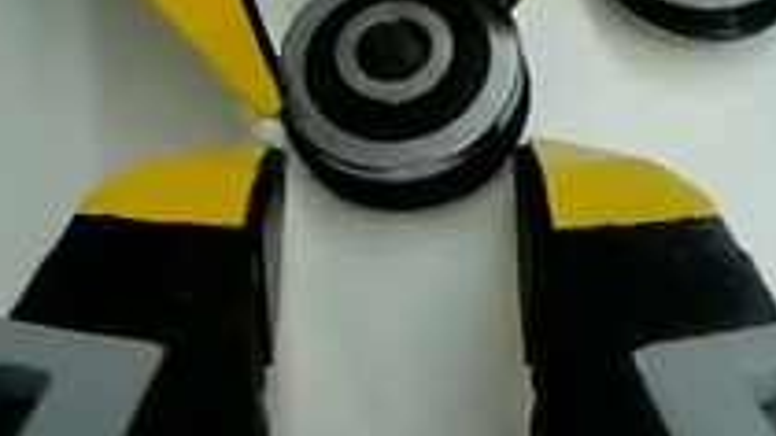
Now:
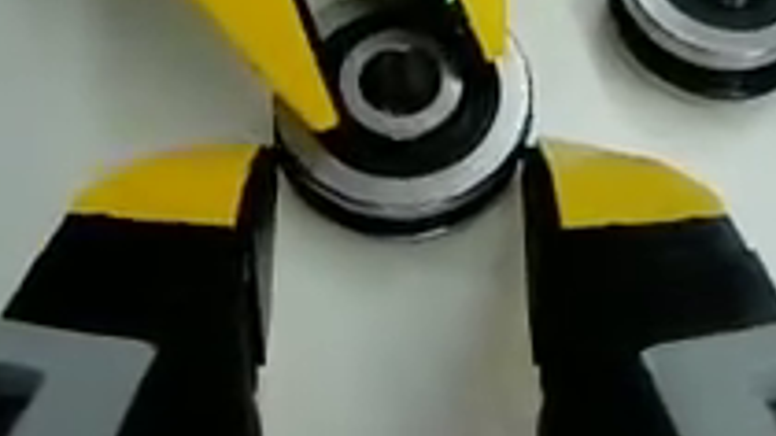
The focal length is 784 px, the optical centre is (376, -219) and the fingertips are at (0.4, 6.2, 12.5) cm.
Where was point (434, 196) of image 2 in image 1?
[436, 154]
